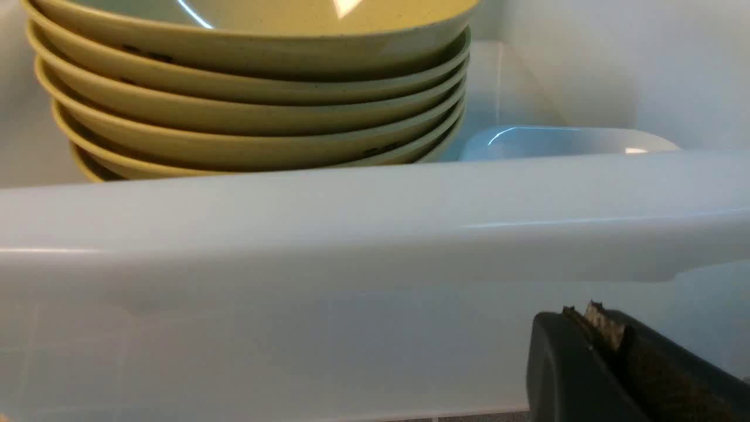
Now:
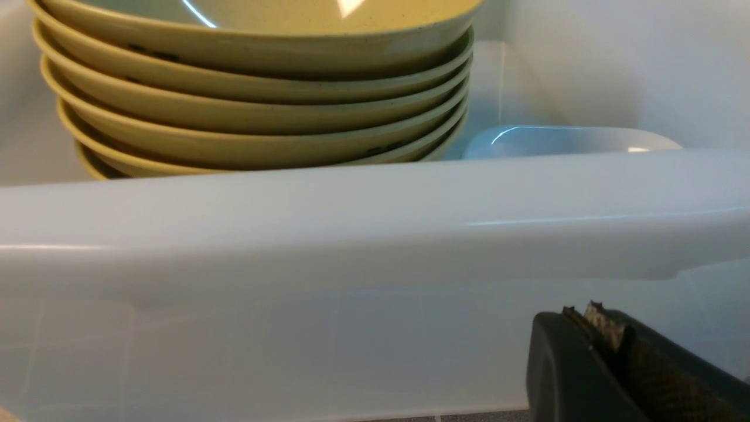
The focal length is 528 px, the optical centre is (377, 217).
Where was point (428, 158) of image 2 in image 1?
[424, 159]
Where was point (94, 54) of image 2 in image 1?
[89, 55]
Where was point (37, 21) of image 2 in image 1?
[32, 22]
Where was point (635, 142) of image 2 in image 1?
[632, 142]
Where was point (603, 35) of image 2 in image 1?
[600, 36]
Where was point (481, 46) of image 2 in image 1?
[478, 47]
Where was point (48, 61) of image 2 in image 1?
[42, 62]
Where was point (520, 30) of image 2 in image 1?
[517, 30]
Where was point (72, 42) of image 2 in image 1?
[67, 43]
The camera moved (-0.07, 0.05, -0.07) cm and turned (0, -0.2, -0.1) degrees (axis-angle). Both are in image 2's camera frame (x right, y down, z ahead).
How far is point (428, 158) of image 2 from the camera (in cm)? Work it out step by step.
In image 1: (424, 159)
Lens distortion: small
Without the rotation = (424, 159) rotated by (0, 0.2, 0.1) degrees = (426, 159)
Parallax in x = 426 - 428 = -2 px, too small to triangulate
Estimated depth ≈ 23.8 cm
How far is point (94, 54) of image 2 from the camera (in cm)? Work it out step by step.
In image 1: (89, 55)
Lens distortion: small
Without the rotation = (89, 55) rotated by (0, 0.2, 0.1) degrees = (92, 55)
Parallax in x = 92 - 94 = -2 px, too small to triangulate
Estimated depth ≈ 19.1 cm
